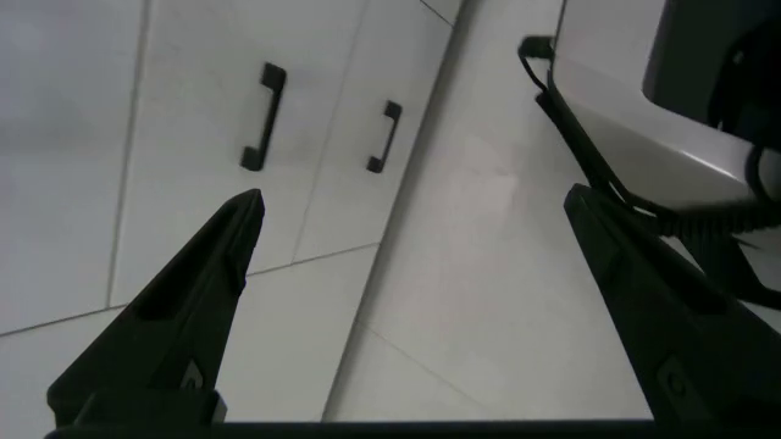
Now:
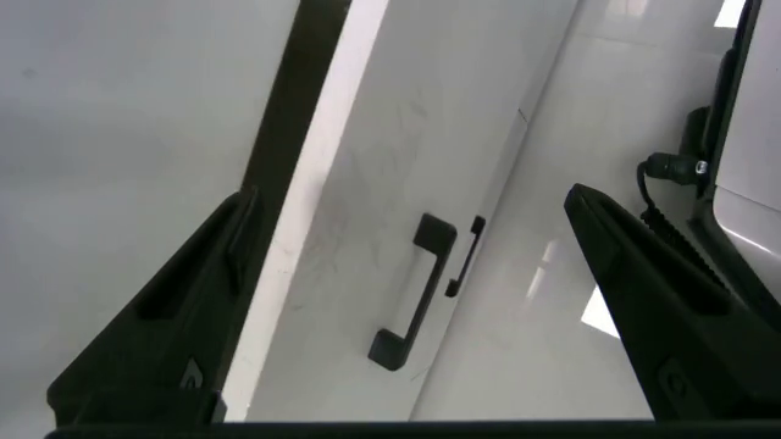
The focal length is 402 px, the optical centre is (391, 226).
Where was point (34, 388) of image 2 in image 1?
[41, 145]
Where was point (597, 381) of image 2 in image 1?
[526, 251]
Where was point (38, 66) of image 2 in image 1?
out of view
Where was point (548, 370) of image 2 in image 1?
[487, 245]
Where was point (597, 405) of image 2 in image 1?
[525, 271]
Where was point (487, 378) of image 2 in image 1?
[439, 256]
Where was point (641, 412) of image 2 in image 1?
[561, 275]
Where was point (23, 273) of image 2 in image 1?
[21, 70]
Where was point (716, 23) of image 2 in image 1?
out of view
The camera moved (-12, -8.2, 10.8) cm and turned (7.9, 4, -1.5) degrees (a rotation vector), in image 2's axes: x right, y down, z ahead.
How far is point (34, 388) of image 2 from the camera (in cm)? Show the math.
Match in image 1: (41, 145)
Lens distortion: small
With the camera's turn undone = (41, 145) rotated by (-7.9, -4, 1.5) degrees = (-2, 188)
Shift in y = 188 − 388 = -200 px
Pixels from centre = 188 − 226 = -38 px
Depth = (focal length × move down − pixels from centre × move ahead) ÷ shift = (402 × (-8.2) − (-38) × 10.8) ÷ (-200) = (-3296.4 − (-410.4)) ÷ (-200) = -2886 ÷ (-200) = 14.4 cm
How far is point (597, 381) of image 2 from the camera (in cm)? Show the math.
Match in image 1: (526, 251)
Lens distortion: small
With the camera's turn undone = (526, 251) rotated by (-7.9, -4, 1.5) degrees = (496, 310)
Shift in x = 496 − 597 = -101 px
Pixels from centre = 496 − 391 = 105 px
Depth = (focal length × move right − pixels from centre × move ahead) ÷ shift = (402 × (-12) − 105 × 10.8) ÷ (-101) = (-4824 − 1134) ÷ (-101) = -5958 ÷ (-101) = 59.0 cm
